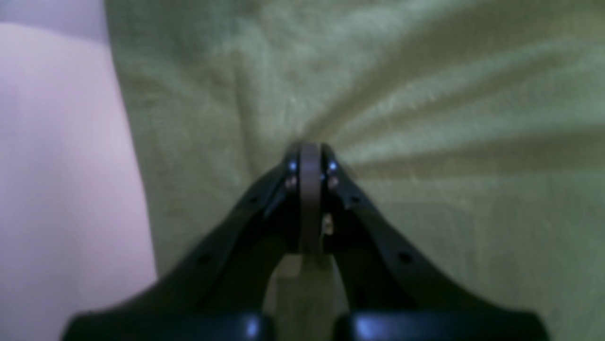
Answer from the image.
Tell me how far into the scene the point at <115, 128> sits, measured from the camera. About 12.2 cm.
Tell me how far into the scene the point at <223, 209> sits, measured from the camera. About 11.9 cm.
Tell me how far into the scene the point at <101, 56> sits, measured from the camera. About 12.3 cm.
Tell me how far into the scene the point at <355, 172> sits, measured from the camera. About 11.6 cm.
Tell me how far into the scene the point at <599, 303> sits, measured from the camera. About 10.7 cm.
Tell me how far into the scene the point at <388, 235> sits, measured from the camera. About 7.0 cm.
